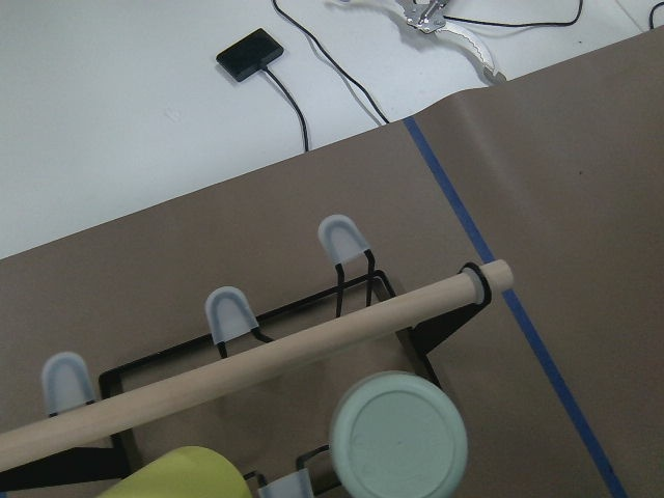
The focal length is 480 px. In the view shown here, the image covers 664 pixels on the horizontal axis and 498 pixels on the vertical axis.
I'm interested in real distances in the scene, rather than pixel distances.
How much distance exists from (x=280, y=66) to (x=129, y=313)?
1.223ft

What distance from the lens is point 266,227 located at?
1.364 ft

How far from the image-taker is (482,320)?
0.39 metres

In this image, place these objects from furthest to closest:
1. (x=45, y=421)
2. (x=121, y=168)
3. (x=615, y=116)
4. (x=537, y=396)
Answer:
1. (x=121, y=168)
2. (x=615, y=116)
3. (x=537, y=396)
4. (x=45, y=421)

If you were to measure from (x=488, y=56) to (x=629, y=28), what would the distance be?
0.21 m

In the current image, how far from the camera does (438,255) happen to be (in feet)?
1.34

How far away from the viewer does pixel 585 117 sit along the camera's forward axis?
0.46 m

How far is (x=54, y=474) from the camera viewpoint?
0.793 ft

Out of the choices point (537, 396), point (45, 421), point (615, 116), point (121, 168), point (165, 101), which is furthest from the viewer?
point (165, 101)

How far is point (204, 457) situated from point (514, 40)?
0.62m

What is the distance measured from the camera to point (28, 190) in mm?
540

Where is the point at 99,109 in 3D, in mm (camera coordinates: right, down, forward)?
(-282, -171, 582)

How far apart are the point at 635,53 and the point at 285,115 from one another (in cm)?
37.9

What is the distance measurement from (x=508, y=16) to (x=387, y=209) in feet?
1.34

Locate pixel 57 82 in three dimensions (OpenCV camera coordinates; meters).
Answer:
(-0.341, -0.210, 0.597)

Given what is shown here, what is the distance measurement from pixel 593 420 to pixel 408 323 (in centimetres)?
24.6

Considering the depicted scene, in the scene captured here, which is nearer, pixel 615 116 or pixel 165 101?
pixel 615 116

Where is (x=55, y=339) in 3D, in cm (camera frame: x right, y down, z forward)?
(-21.8, 7.0, 37.9)

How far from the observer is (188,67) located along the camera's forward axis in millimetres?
607

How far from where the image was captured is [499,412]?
1.189 feet

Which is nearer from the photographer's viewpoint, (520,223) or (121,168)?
(520,223)

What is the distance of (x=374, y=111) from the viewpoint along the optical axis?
58.6 centimetres

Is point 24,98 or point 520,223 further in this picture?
point 24,98
